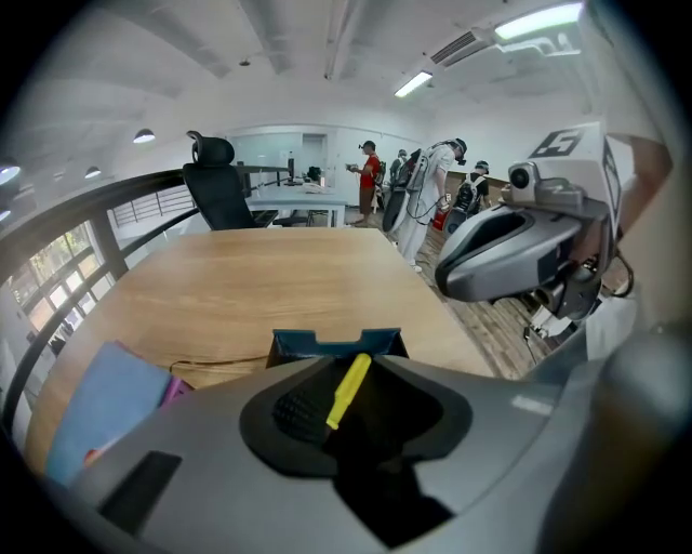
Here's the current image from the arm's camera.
Query: What's the extra depth of the spot at x=257, y=269 beyond the spot at x=296, y=291? Report lengths in centimetres. Use a full sentence.
Result: Subtracting the depth of the spot at x=296, y=291 from that of the spot at x=257, y=269 gives 4.2 cm.
Query: More than 530 cm between the camera and the spot at x=297, y=150? Yes or no?
Result: no
Query: Which of the spot at x=393, y=335 and the spot at x=218, y=209 is the camera farther from? Use a full sentence.
Result: Depth comparison of the spot at x=393, y=335 and the spot at x=218, y=209: the farther is the spot at x=218, y=209.
Query: Give the depth of the spot at x=294, y=347 relative to the camera. Report lengths in centimetres. Use a full sentence.
Result: The distance from the camera to the spot at x=294, y=347 is 16.3 cm.
Query: the depth at the spot at x=429, y=246? Report lengths in centimetres. Use a full sentence.
Result: The photo places the spot at x=429, y=246 at a depth of 268.7 cm.
Query: Report the point-to-point distance between the spot at x=257, y=269 and the spot at x=429, y=246. Report lengths in centimetres. Use a full sentence.
Result: The spot at x=257, y=269 and the spot at x=429, y=246 sit about 292.6 cm from each other.
Query: How much distance lies between the spot at x=297, y=150 and the spot at x=218, y=209, point to point? Report lengths in centimetres. Reply in plain English.
Result: Straight-line distance, the spot at x=297, y=150 to the spot at x=218, y=209: 436.3 cm.
